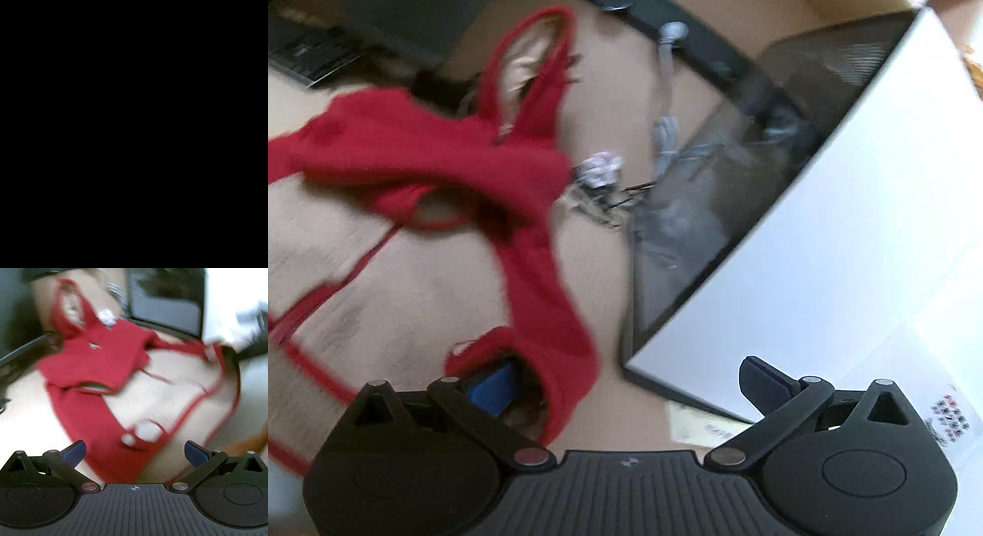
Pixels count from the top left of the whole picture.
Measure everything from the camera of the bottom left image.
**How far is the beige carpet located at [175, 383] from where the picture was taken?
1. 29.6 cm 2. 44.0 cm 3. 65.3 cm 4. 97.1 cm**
1

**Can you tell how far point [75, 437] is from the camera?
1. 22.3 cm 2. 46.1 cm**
1

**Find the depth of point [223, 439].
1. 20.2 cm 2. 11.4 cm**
1

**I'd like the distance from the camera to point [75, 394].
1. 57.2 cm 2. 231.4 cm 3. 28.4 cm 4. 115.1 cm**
3

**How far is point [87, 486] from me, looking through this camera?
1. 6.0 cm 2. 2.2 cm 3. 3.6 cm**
1

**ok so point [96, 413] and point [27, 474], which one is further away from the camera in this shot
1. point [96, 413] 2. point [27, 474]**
1

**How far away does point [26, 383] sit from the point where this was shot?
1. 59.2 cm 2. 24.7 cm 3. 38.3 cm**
3

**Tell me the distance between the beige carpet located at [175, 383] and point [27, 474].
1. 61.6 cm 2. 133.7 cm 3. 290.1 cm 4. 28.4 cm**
4

